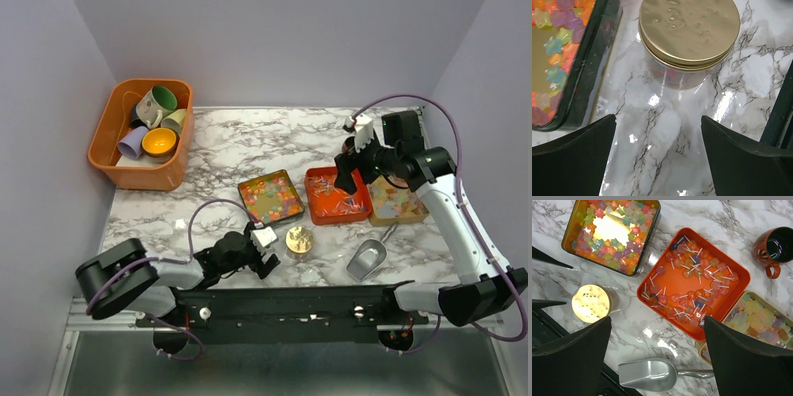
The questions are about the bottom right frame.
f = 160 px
[INFO] the candies seen at (623, 265) horizontal side vs hand: left
[INFO] camera depth of the gold lid seen at (591, 303): 333 millimetres
[INFO] gripper approach offset of the scoop seen at (650, 374): 33 millimetres
[INFO] the scoop seen at (650, 374) left or right of hand: left
[INFO] sideways offset of the gold lid seen at (591, 303) from fingertips: left: 144 millimetres
[INFO] the candies seen at (623, 265) depth from viewpoint: 376 millimetres
[INFO] remaining stroke from fingertips to the orange tray seen at (666, 281): 201 millimetres
